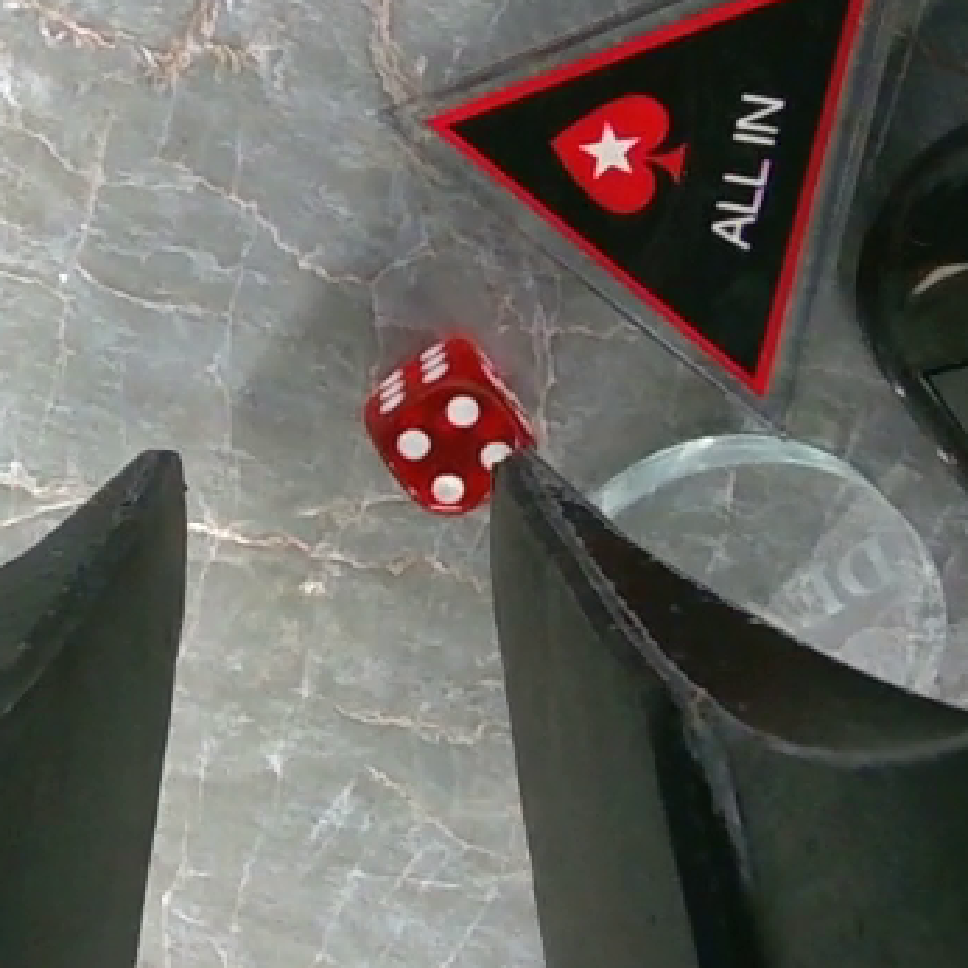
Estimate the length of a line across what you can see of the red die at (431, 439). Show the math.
Real size: about 1.9 cm
Endpoints: (389, 466), (508, 392)
Size in pixels = sqrt((508 - 389)^2 + (466 - 392)^2) = 140 px
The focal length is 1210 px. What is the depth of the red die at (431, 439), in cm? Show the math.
Depth = focal length * real size / size in pixels = 1210 * 1.9 / 140 = 16.4 cm
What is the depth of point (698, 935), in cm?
5.9
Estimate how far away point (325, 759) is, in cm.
18.8
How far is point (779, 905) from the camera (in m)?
0.05
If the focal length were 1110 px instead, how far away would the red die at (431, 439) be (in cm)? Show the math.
Depth = focal length * real size / size in pixels = 1110 * 1.9 / 140 = 15.1 cm
